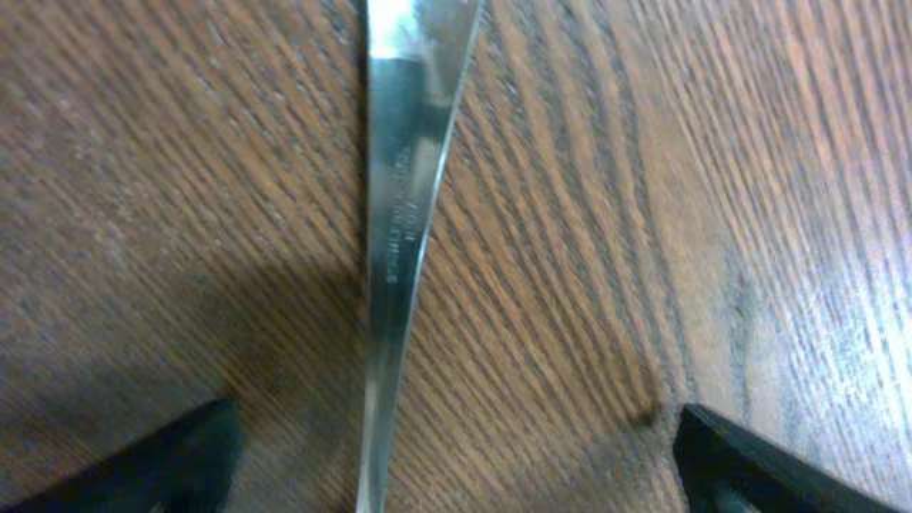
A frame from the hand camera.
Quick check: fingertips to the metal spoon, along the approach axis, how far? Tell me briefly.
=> Still 0.008 m.
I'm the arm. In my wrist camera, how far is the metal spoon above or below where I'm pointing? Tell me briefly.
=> Shift 0.073 m up to line up.
